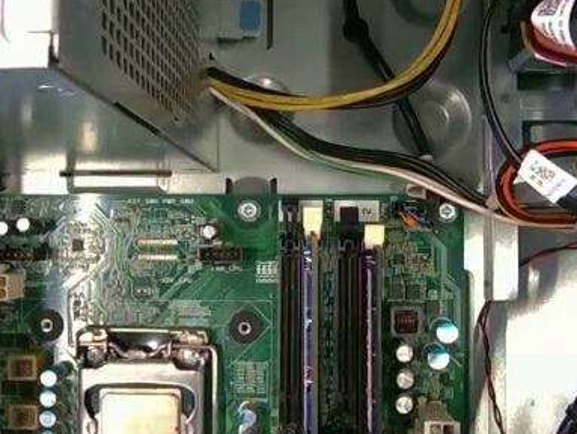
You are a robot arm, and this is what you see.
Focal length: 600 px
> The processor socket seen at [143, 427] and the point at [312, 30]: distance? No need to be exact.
~6 in
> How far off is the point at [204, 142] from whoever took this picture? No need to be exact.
I'd estimate 8 in.
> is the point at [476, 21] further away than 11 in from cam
No
